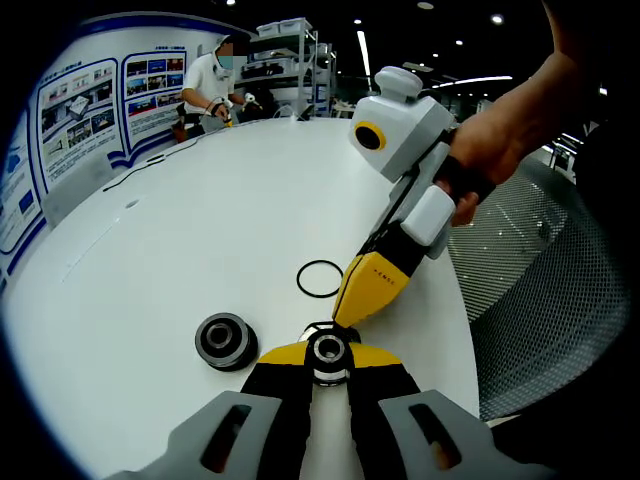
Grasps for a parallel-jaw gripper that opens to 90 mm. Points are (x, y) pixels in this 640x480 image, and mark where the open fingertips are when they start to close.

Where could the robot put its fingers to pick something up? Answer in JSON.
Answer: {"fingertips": [[196, 370], [261, 318]]}

